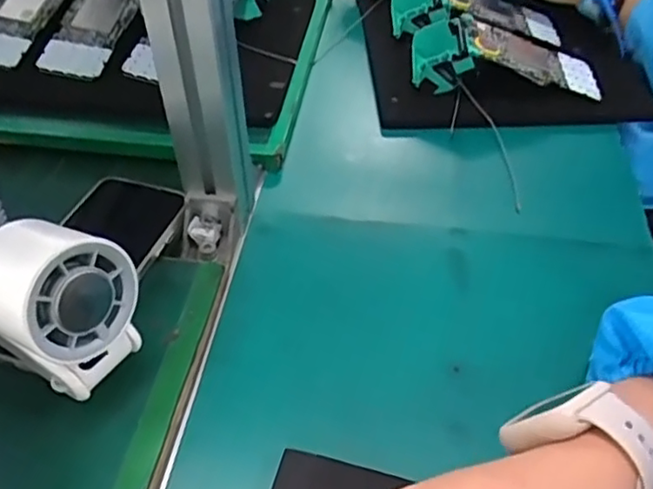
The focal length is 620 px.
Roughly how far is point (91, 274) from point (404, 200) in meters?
0.264

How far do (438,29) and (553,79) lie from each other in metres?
0.114

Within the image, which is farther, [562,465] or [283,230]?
[283,230]

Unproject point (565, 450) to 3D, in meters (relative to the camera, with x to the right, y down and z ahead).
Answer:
(0.097, 0.083, 0.252)

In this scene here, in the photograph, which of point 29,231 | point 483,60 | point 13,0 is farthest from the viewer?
point 13,0

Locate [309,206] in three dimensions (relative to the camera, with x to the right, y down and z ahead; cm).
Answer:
(-1.4, -3.1, 49.1)

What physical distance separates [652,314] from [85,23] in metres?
0.532

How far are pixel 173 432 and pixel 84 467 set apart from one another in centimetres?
4.7

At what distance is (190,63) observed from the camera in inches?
14.10

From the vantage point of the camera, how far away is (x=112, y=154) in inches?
20.41

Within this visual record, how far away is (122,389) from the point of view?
0.357 metres

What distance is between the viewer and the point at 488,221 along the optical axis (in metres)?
0.465

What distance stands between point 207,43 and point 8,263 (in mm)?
158

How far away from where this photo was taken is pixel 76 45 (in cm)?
56.9

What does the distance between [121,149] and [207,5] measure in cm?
21.9

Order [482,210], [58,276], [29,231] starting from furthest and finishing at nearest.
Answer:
[482,210], [29,231], [58,276]

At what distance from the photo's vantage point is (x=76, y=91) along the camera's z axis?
21.60 inches

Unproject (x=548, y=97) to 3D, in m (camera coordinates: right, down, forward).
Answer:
(0.194, -0.129, 0.543)

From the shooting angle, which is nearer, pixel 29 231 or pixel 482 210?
pixel 29 231

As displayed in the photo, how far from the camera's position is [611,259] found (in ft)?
1.469

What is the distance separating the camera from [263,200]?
0.483m

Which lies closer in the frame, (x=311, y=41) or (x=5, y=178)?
(x=5, y=178)

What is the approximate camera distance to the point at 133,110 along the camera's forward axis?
52.8 cm
